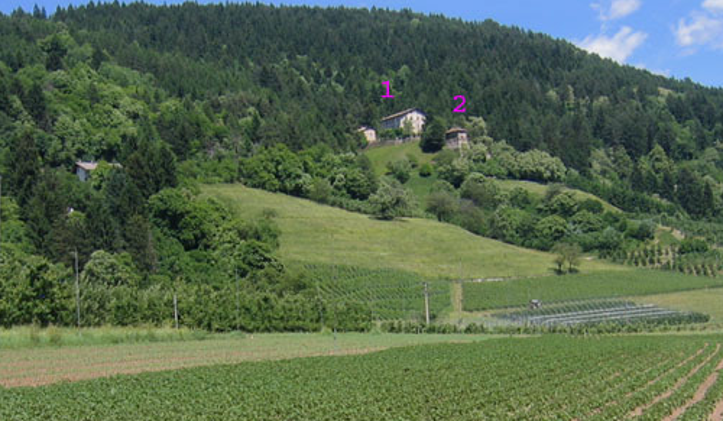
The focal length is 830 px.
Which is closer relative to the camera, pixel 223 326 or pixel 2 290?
pixel 2 290

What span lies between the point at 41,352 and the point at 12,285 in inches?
552

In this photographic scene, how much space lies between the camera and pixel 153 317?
68874 mm

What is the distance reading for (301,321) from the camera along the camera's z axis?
7645 cm

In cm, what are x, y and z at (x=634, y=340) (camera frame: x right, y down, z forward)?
(2040, 976, 6207)

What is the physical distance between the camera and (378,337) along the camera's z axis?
6863 cm

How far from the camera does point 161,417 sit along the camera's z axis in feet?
76.6

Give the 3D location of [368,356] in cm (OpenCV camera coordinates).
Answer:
(37, 825, 4685)

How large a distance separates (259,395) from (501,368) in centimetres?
1410

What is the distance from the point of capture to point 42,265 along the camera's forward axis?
2501 inches

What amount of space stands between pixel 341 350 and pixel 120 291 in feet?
84.4

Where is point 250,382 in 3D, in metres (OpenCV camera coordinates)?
(-4.40, 6.86, 33.12)

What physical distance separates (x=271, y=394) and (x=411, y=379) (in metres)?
7.13

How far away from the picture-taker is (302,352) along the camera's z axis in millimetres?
51817

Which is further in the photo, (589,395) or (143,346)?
(143,346)

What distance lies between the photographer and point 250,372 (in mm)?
37312

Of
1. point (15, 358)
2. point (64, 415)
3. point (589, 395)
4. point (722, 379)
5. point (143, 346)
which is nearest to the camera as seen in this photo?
point (64, 415)

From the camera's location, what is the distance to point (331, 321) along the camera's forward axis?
77.2 m

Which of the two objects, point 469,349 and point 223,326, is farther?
point 223,326

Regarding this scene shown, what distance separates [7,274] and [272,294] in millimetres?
24195

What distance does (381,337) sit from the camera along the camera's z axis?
226ft

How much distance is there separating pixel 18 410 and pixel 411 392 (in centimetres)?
1280

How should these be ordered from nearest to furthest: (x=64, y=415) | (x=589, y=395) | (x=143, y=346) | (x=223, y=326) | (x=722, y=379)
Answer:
1. (x=64, y=415)
2. (x=589, y=395)
3. (x=722, y=379)
4. (x=143, y=346)
5. (x=223, y=326)
